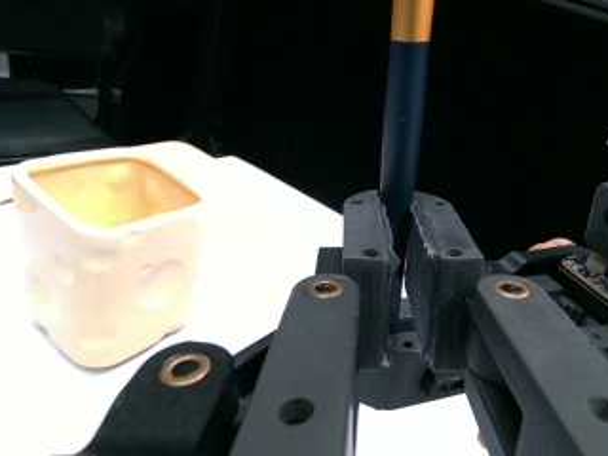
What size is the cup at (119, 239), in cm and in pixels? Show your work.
Physical span: about 13.3 cm
Opposite edges: (108, 148), (134, 356)
Span in the image = sqrt((134 - 108)^2 + (356 - 148)^2) = 210 px
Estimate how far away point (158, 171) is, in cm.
27.4
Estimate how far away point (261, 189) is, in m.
0.523
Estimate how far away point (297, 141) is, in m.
1.082
